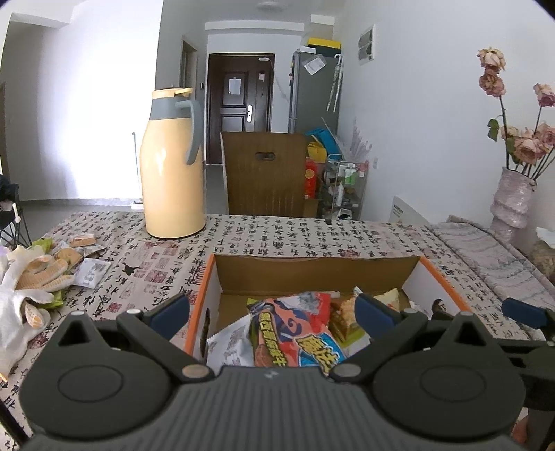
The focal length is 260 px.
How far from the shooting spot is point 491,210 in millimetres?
563

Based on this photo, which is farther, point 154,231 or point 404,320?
point 154,231

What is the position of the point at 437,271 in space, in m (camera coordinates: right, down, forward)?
(0.245, 0.059, 0.327)

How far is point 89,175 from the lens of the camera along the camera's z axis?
2479 millimetres

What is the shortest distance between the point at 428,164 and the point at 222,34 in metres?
4.326

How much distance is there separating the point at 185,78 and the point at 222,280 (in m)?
3.940

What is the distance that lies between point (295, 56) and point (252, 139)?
215.1 centimetres

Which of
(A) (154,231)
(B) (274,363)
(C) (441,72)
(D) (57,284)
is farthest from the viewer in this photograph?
(C) (441,72)

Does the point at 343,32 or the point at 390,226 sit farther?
the point at 343,32

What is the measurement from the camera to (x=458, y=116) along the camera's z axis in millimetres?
852

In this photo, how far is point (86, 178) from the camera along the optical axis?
8.186 ft

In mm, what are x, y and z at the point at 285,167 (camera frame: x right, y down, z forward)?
(61, -297, 1174)

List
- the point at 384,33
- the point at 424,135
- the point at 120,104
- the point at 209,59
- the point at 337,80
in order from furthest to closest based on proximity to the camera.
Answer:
the point at 209,59
the point at 337,80
the point at 120,104
the point at 384,33
the point at 424,135

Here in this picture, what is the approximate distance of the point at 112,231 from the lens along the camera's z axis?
1.730 feet

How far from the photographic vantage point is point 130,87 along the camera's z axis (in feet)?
6.904

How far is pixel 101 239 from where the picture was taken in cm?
49.5

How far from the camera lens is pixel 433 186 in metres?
1.110

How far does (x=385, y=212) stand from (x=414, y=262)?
141.4 centimetres

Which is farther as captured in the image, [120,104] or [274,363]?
[120,104]

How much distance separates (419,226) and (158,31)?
111.53 inches

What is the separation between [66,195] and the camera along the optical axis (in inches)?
100.85

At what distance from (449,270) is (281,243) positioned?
377mm

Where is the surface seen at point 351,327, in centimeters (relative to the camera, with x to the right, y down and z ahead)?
(9.2, 11.1, 27.8)
